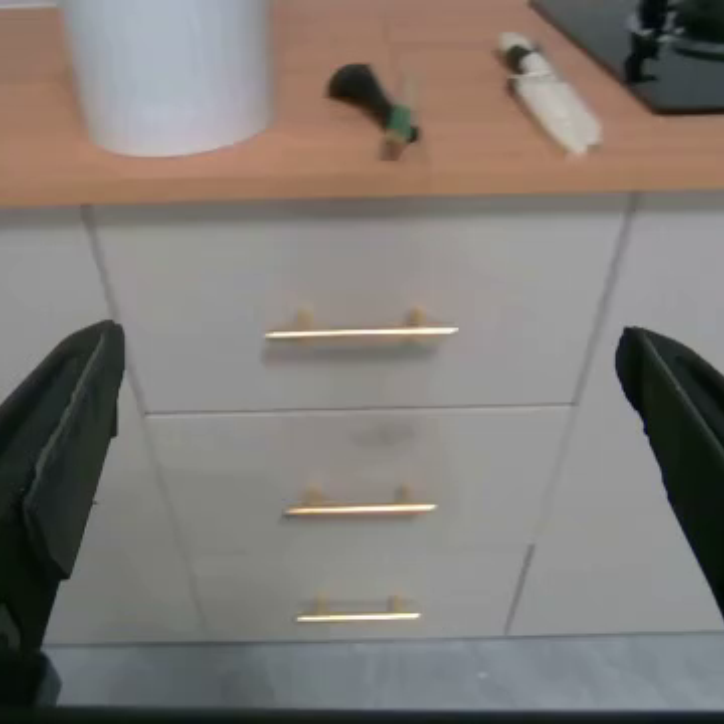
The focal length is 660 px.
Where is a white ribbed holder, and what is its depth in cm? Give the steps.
Position in the image: (171, 57)
Endpoints: (75, 78), (270, 78)
Size in the image = 270 - 75 = 195 px
Actual size: about 13.4 cm
Depth = focal length * actual size / size in the image = 660 * 13.4 / 195 = 45.4 cm
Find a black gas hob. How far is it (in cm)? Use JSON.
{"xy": [712, 57], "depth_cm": 55.3}
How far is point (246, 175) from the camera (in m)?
0.441
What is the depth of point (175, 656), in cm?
91.4
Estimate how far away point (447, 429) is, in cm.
61.0
